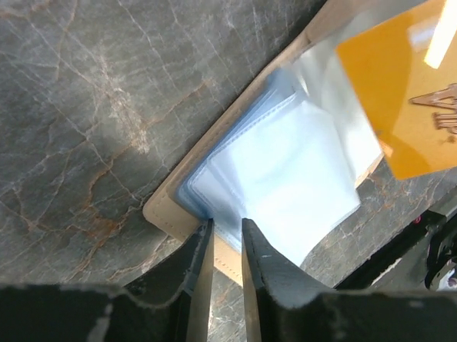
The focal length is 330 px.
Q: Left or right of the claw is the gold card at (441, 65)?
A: Right.
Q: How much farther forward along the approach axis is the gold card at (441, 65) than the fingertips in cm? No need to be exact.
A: 2 centimetres.
